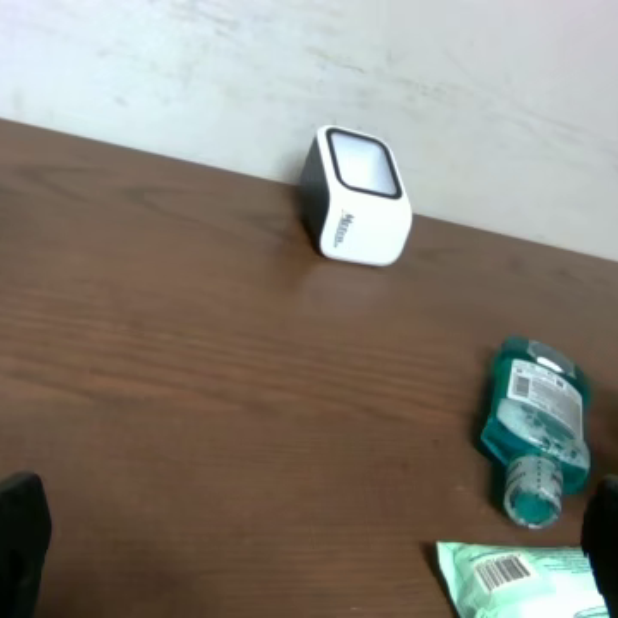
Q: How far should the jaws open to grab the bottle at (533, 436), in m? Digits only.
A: 0.068
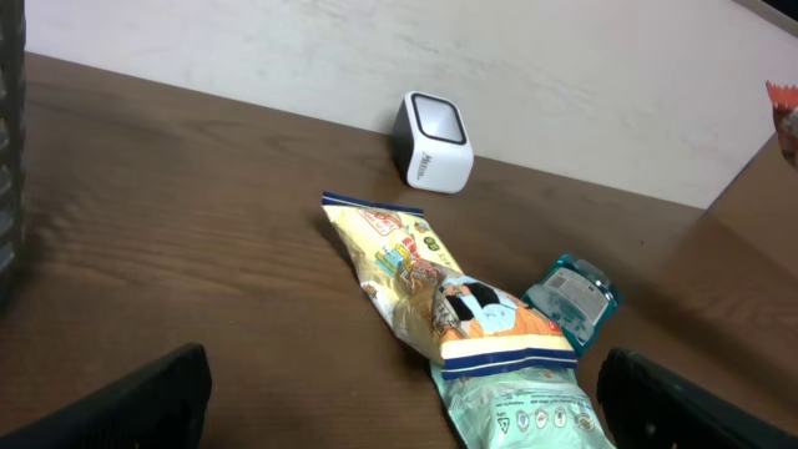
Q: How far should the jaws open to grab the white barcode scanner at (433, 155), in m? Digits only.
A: 0.108
